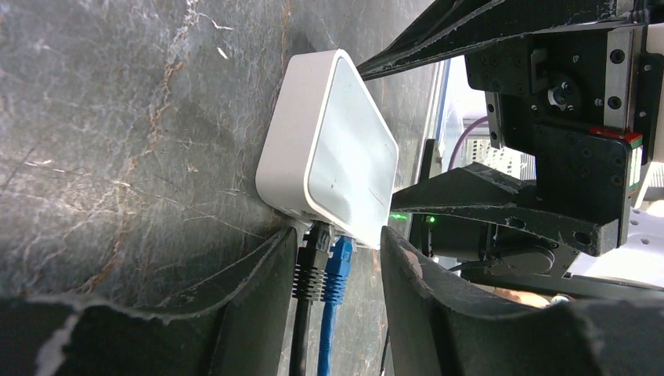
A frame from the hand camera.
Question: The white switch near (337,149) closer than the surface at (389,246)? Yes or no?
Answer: no

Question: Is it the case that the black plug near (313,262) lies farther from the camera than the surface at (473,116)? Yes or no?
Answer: no

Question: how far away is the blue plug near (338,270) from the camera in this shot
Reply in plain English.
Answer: The z-distance from the camera to the blue plug near (338,270) is 16.8 centimetres.

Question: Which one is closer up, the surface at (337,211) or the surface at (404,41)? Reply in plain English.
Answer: Of the two, the surface at (337,211) and the surface at (404,41), the one nearest the camera is the surface at (337,211).

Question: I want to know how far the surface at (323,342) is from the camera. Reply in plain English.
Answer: The distance from the camera to the surface at (323,342) is 15.4 centimetres.

